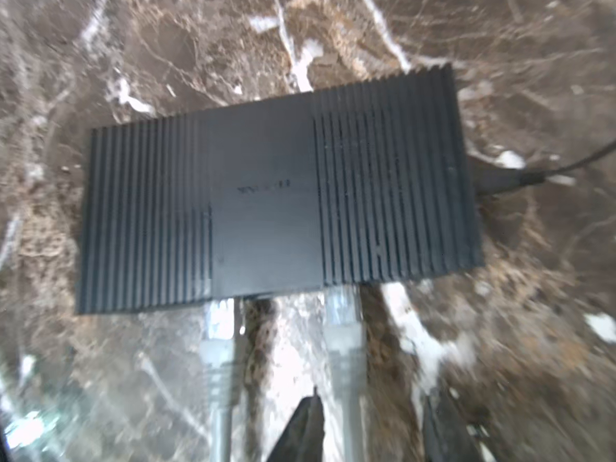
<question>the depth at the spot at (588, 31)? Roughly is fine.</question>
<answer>roughly 12 cm</answer>
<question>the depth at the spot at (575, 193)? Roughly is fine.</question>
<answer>roughly 11 cm</answer>
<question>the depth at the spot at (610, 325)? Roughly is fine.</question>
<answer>roughly 11 cm</answer>
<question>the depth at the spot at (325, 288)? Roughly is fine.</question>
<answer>roughly 12 cm</answer>
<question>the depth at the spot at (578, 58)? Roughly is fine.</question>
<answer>roughly 12 cm</answer>
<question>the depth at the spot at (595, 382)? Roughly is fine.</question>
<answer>roughly 10 cm</answer>
